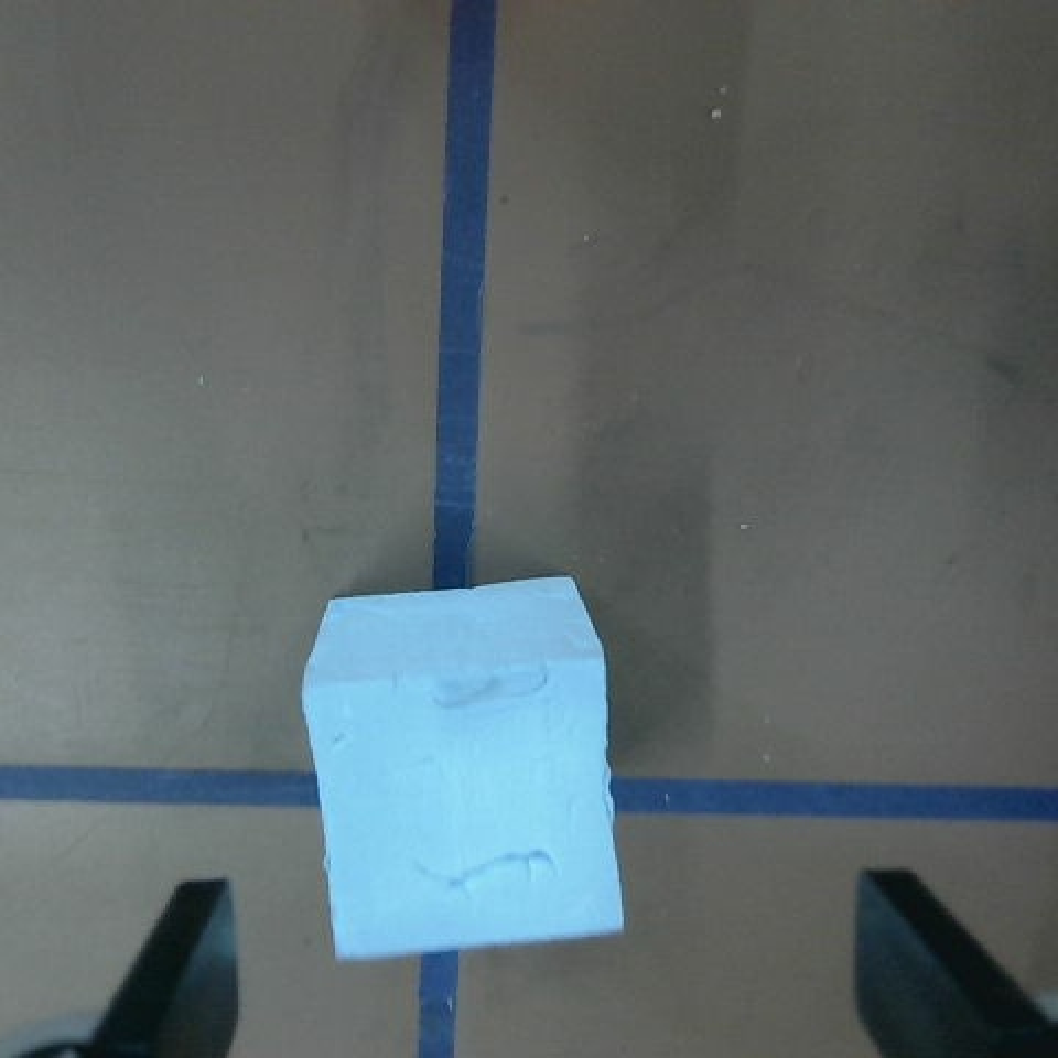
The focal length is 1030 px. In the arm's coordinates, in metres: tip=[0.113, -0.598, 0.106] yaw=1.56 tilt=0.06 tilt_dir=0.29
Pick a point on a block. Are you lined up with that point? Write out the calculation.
Block: pixel (450, 704)
Where the gripper would land: (519, 784)
Offset right in the image ≈ -0.013 m
Offset up in the image ≈ 0.018 m
Image right, in the arm's axes = (cos(yaw), sin(yaw)) = (cos(1.56), sin(1.56)) = (0.011, 1.000)
Image up, in the arm's axes = (-sin(yaw), cos(yaw)) = (-1.000, 0.011)
Move = offset right × image right + offset up × image up = -0.013 × (0.011, 1.000) + 0.018 × (-1.000, 0.011) = (-0.018, -0.013) m
Goal = tip + move = (0.113, -0.598) + (-0.018, -0.013) = (0.095, -0.611) m
Length of the move = √((-0.018)² + (-0.013)²) = 0.022 m
Lined up (within 0.02 m)? 0.022 ≥ 0.02, so no
